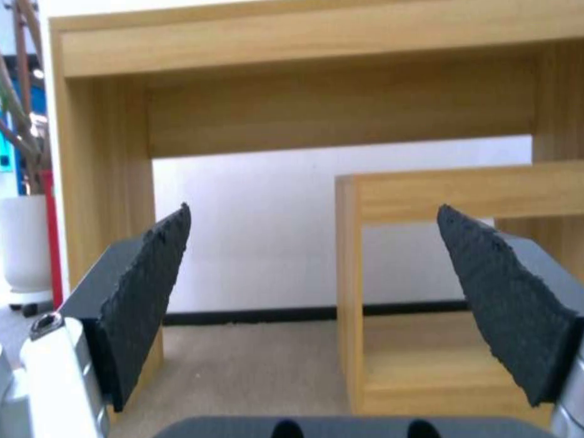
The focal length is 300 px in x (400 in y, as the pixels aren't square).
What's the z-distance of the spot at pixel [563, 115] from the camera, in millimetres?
Roughly 867 mm.

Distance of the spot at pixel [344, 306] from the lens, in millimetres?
Roughly 893 mm.

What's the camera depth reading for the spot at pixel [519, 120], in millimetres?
Roughly 965 mm.

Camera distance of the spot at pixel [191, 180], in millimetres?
Roughly 1322 mm.

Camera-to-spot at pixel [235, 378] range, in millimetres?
Roughly 966 mm.

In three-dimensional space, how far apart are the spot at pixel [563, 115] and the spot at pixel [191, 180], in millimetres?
Roughly 1320 mm.

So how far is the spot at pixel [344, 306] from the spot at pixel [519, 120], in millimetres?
Roughly 734 mm.

